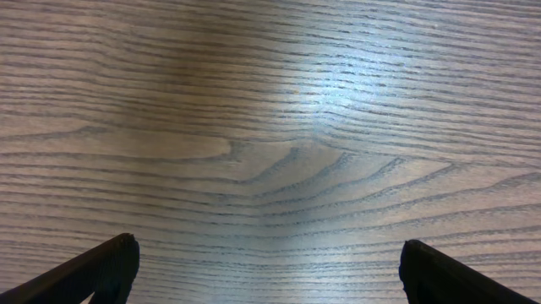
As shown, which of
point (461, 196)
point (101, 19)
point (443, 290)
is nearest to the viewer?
point (443, 290)

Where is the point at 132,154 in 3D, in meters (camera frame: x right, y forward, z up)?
(-0.083, 0.163, -0.001)

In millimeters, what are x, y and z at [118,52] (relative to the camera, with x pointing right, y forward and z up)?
(-84, 150, 55)

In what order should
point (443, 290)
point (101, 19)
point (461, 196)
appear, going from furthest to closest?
point (461, 196)
point (101, 19)
point (443, 290)

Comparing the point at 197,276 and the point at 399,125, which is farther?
the point at 197,276

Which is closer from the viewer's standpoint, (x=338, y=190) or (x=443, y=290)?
(x=443, y=290)

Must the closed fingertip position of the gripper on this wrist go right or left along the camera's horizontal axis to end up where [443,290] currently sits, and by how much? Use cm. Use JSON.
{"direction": "right", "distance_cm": 4.7}

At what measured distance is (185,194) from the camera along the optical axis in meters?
0.168

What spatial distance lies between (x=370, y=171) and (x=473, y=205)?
69 mm

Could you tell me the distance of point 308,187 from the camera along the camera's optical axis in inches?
6.54

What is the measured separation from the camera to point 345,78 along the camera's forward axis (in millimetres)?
151

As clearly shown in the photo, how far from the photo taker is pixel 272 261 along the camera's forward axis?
179 mm

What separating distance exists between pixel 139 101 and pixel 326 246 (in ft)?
0.469

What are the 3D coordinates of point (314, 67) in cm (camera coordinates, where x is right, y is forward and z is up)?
(2.4, 15.0, 4.6)

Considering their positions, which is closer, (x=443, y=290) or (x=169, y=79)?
(x=443, y=290)

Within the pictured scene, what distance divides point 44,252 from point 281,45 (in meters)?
0.201

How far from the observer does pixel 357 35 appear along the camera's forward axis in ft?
0.478

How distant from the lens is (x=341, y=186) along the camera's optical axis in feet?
0.544

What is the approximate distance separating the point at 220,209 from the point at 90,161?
83 mm

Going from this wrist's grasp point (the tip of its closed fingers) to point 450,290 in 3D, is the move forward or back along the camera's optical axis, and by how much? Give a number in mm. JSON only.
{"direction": "back", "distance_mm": 25}

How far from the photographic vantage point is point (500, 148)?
0.159 meters

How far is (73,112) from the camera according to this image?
0.517 feet

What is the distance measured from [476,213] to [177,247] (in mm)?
190

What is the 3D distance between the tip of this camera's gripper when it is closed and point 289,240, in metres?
0.083

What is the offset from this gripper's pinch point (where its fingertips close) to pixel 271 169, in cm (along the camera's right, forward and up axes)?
(0.1, 6.9, 2.4)

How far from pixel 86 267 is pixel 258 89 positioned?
11.3 cm

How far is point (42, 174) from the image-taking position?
0.546 ft
